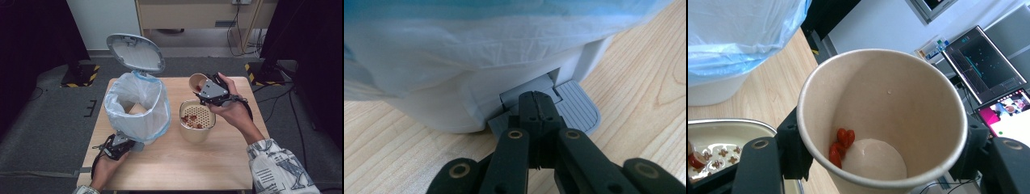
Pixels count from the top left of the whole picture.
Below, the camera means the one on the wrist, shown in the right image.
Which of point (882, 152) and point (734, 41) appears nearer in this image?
point (882, 152)

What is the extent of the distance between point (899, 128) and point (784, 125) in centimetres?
8.6

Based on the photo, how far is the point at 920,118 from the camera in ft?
0.335

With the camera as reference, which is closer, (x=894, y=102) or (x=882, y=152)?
(x=894, y=102)

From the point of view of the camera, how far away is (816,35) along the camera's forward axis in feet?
6.224

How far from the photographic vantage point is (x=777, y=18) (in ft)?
0.549

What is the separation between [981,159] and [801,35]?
603 millimetres

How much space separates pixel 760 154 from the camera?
0.195ft

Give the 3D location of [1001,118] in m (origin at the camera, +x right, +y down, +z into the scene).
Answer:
(1.158, 0.174, 1.403)

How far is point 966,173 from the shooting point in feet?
0.242

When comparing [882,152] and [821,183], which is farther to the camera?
[821,183]

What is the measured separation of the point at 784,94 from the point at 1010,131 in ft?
5.595

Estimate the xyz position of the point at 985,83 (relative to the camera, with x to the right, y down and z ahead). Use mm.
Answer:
(1101, -121, 1513)

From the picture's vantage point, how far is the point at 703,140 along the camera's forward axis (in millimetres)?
161

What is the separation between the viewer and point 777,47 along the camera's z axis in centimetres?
18.8

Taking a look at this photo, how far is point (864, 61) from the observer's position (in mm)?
99

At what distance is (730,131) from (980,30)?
6.260 feet
